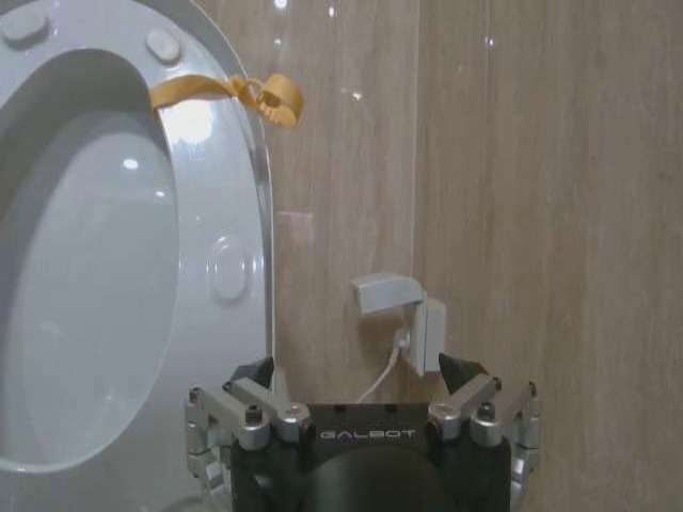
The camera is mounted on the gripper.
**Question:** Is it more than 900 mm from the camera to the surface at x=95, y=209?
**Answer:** no

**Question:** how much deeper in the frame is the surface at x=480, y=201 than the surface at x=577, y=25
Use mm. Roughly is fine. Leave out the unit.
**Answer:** 175

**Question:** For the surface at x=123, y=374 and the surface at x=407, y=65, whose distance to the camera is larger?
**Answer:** surface at x=407, y=65

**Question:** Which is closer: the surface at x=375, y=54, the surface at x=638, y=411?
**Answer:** surface at x=638, y=411

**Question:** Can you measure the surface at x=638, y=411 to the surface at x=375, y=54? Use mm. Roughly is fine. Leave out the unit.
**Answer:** 592

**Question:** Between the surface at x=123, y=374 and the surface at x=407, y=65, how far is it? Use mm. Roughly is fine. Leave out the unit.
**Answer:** 618

